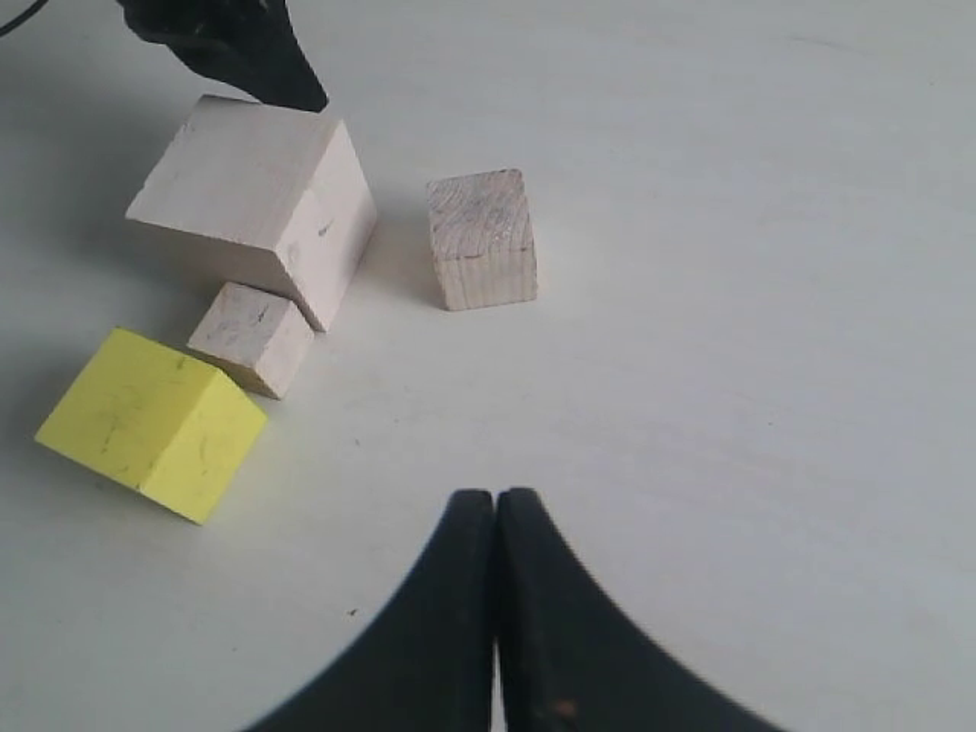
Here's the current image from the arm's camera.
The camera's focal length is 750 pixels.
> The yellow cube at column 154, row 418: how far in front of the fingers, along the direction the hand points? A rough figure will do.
19 centimeters
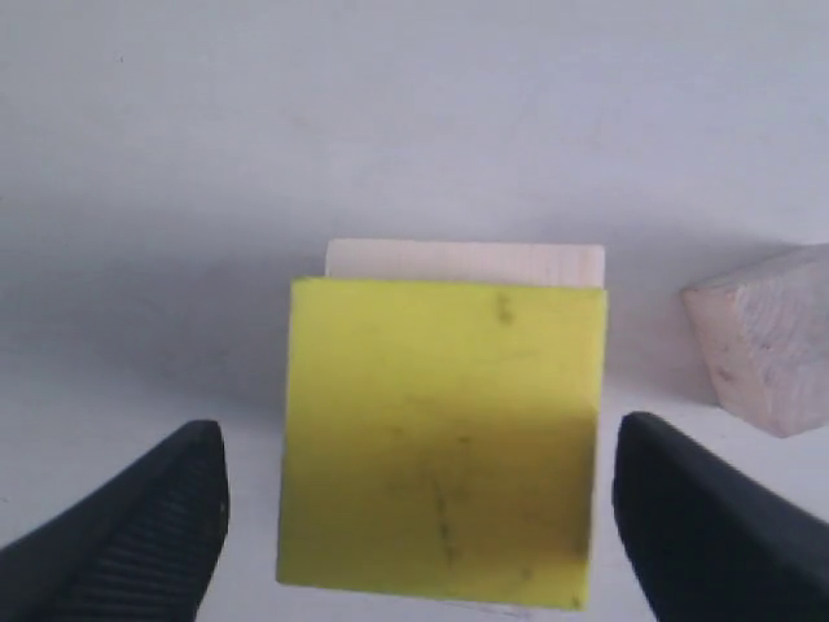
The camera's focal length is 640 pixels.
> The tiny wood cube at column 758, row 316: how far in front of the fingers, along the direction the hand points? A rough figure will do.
8 centimeters
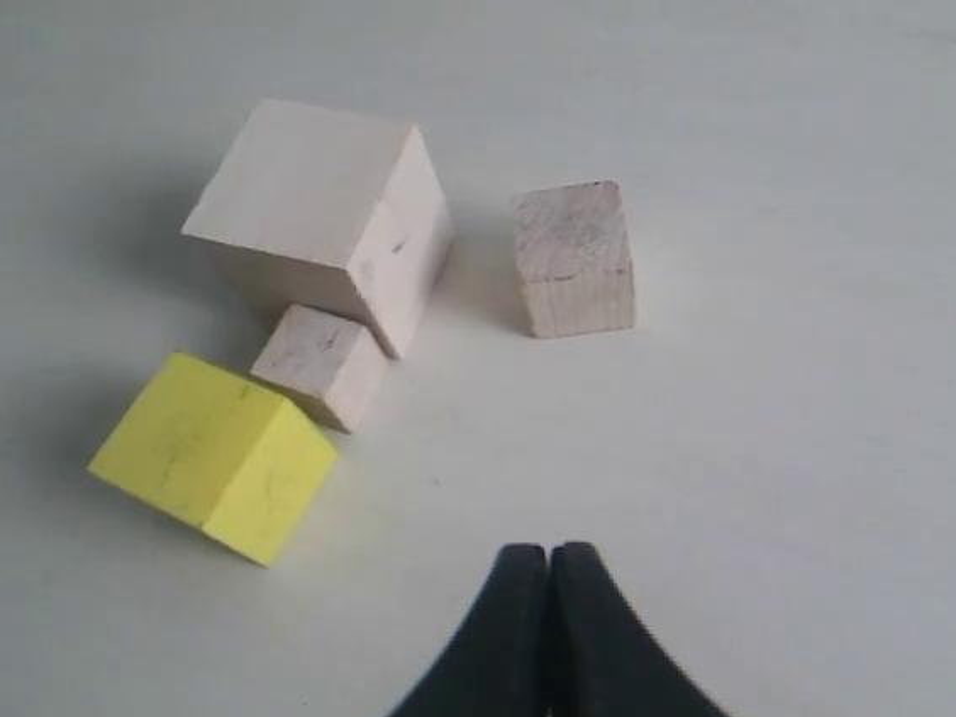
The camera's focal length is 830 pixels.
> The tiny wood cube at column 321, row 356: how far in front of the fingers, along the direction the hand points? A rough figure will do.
25 centimeters
